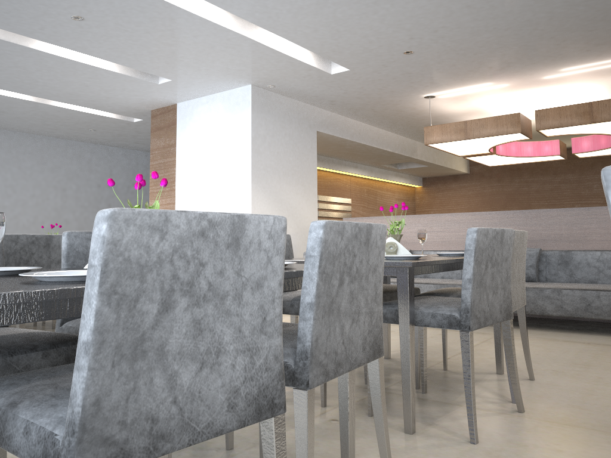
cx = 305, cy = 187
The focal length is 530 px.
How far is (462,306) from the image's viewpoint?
6.39 ft

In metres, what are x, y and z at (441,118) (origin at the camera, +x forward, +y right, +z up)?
(7.67, 1.97, 1.01)

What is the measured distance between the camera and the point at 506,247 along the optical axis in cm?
217

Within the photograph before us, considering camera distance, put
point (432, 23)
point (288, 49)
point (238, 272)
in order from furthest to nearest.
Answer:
point (288, 49), point (432, 23), point (238, 272)

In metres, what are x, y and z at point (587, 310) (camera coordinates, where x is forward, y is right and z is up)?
(3.95, 2.11, -0.92)

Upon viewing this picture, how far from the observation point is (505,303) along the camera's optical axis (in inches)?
85.3

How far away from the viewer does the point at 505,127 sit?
5897 millimetres

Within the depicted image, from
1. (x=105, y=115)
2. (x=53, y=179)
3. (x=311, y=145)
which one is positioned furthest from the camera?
(x=53, y=179)

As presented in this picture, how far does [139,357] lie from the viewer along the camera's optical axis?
791mm

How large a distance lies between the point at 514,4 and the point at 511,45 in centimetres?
89

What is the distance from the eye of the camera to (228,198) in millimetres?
6021

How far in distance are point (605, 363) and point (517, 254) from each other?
114cm

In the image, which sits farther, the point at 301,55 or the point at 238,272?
the point at 301,55

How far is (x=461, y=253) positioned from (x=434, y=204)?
9384 millimetres

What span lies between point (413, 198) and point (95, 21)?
8.99 metres

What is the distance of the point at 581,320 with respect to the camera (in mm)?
4695

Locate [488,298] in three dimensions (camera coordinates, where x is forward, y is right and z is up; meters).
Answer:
(2.04, 0.71, -0.43)

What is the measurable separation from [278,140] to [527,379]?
4.15 meters

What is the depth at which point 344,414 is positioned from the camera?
5.34ft

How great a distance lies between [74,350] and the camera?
1436 millimetres

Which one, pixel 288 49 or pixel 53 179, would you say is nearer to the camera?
pixel 288 49

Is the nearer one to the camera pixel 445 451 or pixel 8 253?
pixel 445 451

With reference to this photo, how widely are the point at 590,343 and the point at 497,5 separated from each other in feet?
8.36
